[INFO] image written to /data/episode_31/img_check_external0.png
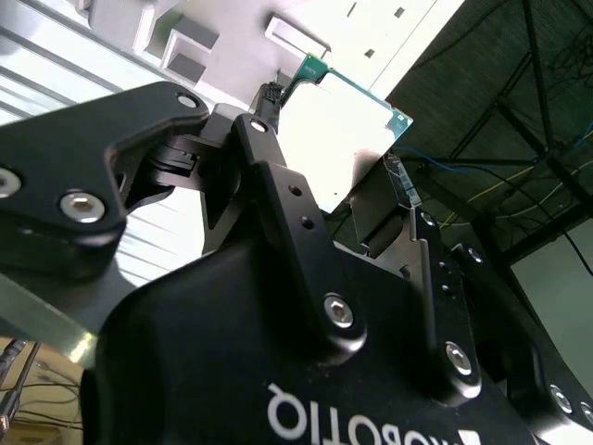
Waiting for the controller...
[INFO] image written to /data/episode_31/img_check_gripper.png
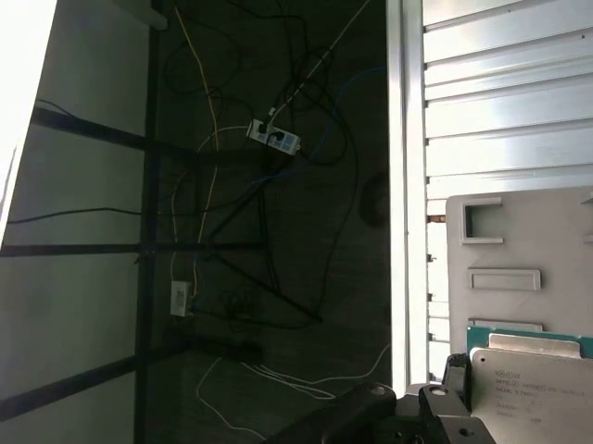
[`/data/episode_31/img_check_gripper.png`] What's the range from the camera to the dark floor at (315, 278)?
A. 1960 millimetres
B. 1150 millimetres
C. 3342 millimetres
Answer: B.
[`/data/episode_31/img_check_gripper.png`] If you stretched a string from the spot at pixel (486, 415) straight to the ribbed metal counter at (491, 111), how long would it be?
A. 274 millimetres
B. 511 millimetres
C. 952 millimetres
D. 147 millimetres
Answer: A.
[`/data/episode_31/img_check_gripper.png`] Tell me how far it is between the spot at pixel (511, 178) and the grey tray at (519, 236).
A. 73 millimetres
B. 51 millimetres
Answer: B.
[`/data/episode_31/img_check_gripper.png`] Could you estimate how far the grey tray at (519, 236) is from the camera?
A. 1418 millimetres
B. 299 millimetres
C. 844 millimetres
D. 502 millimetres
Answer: B.
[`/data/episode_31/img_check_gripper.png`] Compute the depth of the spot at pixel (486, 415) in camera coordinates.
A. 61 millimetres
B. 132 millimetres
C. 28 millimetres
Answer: B.
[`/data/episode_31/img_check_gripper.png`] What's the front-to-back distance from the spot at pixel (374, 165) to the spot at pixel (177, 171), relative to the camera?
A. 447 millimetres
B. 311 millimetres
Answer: B.
